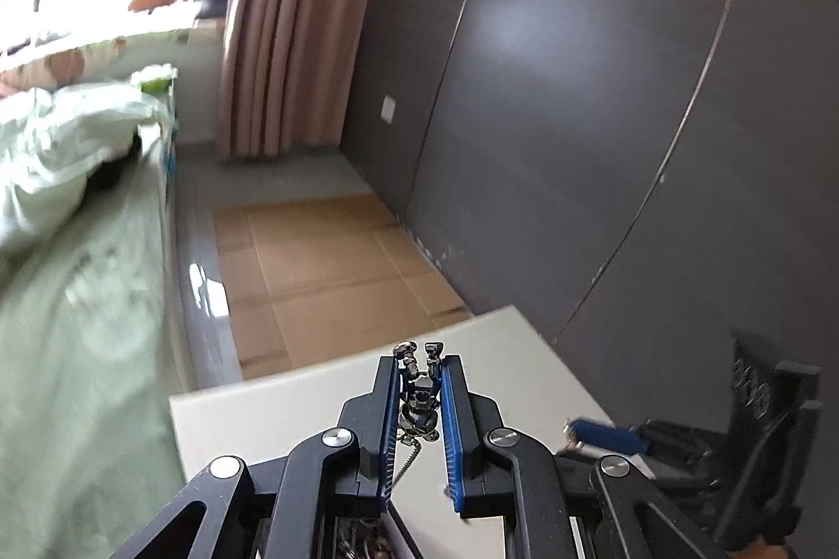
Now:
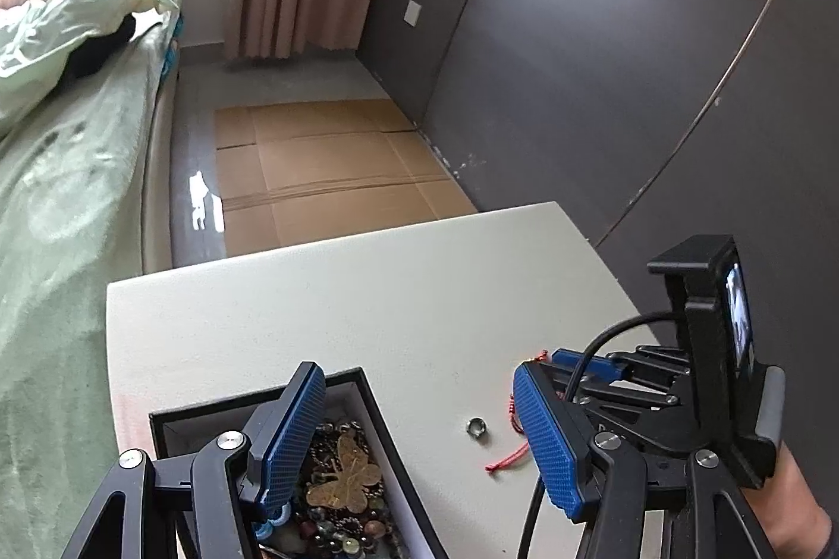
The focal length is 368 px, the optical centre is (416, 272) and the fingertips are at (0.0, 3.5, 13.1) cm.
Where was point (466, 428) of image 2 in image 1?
[443, 491]
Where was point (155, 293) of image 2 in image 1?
[213, 409]
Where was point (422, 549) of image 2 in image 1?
out of view
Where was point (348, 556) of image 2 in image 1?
out of view
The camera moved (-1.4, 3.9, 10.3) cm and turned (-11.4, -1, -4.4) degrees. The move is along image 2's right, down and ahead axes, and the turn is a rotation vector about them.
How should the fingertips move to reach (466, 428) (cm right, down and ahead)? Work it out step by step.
Match in image 1: (443, 491)
Lens distortion: noticeable, but triangulation still works here
Corrected for the turn = (443, 491) rotated by (11.4, 1, 4.4) degrees = (434, 403)
Disparity in x = 434 - 466 = -32 px
Pixels from centre = 434 - 416 = 18 px
Depth = (focal length * move right - pixels from centre * move ahead) / disparity = (368 * (-1.4) - 18 * 10.3) / (-32) = (-515.2 - 185.4) / (-32) = -700.6 / (-32) = 21.9 cm
Right of the camera: about 3.2 cm
Down from the camera: about 10.0 cm
From the fingertips = (right, down, depth) - fingertips = (3.2, 10.0, 21.9) - (0.0, 3.5, 13.1) = (3.2, 6.5, 8.8) cm
Is that point where the fingertips would close? no
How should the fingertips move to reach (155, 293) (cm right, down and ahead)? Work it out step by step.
Match in image 1: (213, 409)
Lens distortion: noticeable, but triangulation still works here
Corrected for the turn = (213, 409) rotated by (11.4, 1, 4.4) degrees = (224, 315)
Disparity in x = 224 - 155 = 69 px
Pixels from centre = 224 - 416 = -192 px
Depth = (focal length * move right - pixels from centre * move ahead) / disparity = (368 * (-1.4) - (-192) * 10.3) / 69 = (-515.2 - (-1977.6)) / 69 = 1462.4 / 69 = 21.2 cm
Right of the camera: about -18.5 cm
Down from the camera: about 1.5 cm
From the fingertips = (right, down, depth) - fingertips = (-18.5, 1.5, 21.2) - (0.0, 3.5, 13.1) = (-18.5, -2.0, 8.1) cm
Is that point where the fingertips would close? no
